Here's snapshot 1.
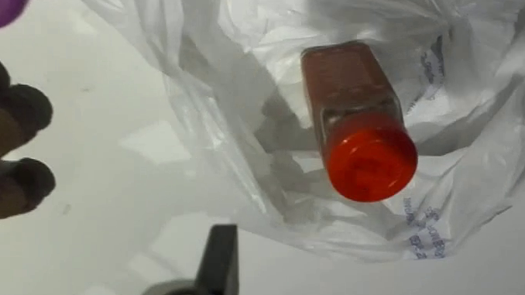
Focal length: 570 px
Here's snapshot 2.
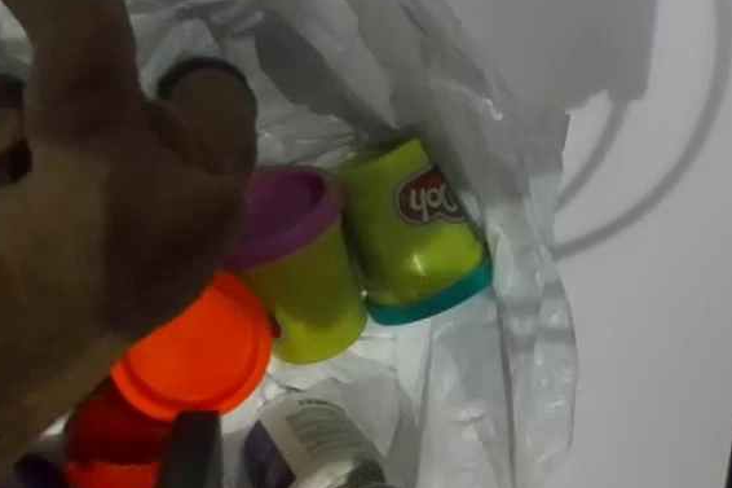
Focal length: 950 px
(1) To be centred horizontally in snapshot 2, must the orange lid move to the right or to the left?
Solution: Right.
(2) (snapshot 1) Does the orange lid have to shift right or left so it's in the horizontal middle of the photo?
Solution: Left.
